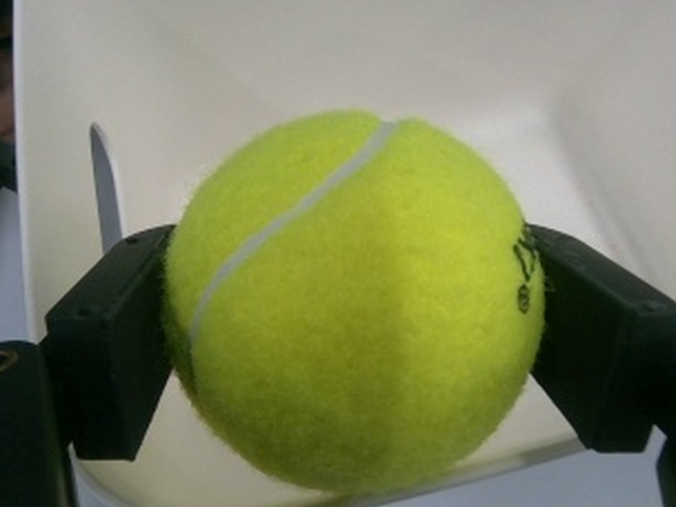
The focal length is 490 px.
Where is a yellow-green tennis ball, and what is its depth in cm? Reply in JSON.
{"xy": [356, 299], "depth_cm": 7.0}
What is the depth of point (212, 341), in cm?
7.4
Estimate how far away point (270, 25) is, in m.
0.206
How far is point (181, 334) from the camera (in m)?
0.081
